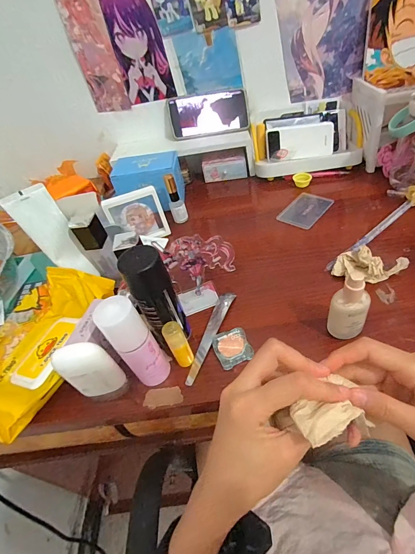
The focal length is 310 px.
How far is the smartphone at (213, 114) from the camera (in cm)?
66.2
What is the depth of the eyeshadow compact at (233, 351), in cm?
38.8
